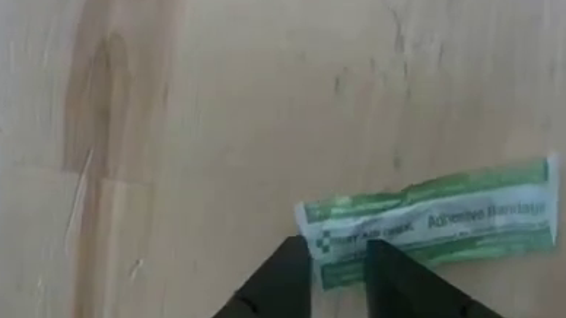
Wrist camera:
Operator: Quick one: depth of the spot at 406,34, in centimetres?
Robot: around 8.6 centimetres
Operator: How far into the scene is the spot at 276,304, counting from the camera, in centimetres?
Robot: around 7.2 centimetres
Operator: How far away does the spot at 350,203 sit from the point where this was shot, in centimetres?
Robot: around 8.9 centimetres
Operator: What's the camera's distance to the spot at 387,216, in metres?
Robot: around 0.088 metres
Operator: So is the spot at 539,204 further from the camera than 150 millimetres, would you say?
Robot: no
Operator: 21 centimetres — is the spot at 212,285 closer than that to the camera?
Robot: yes
